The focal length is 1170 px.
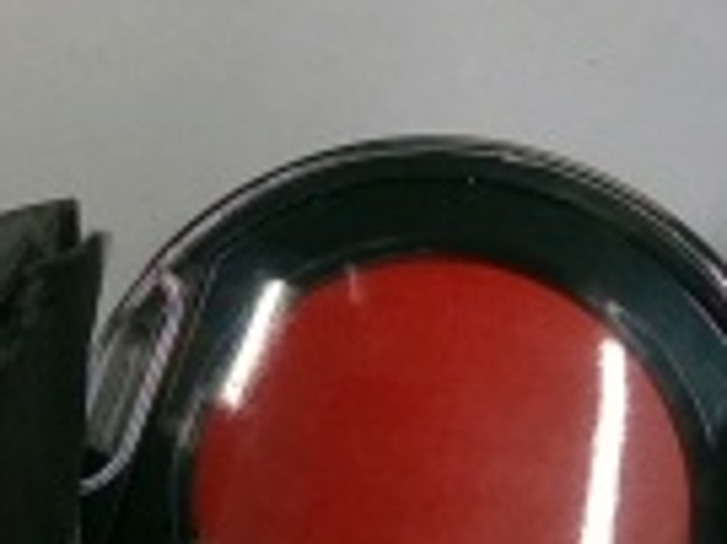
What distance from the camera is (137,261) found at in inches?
4.38

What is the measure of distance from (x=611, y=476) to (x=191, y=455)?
3.1 centimetres

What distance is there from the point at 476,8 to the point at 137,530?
0.230 feet

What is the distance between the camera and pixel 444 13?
0.413ft

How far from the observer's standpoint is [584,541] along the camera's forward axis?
0.280ft

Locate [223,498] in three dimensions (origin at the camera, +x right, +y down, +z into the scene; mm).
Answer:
(-10, 16, 85)

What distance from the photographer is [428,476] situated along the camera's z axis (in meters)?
0.087

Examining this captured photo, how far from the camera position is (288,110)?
0.120m

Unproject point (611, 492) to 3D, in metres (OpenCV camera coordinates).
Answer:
(0.018, 0.016, 0.087)

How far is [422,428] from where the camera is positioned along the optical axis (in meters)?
0.088

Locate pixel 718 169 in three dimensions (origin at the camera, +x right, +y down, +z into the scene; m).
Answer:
(0.036, -0.010, 0.119)

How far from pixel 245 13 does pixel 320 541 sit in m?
0.063

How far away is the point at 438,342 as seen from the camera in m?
0.091

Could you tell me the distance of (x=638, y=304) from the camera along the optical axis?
93 mm

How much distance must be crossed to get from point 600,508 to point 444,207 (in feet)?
0.087

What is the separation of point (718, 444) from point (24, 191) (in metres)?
0.069

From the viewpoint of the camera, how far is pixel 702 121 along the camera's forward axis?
0.121 m
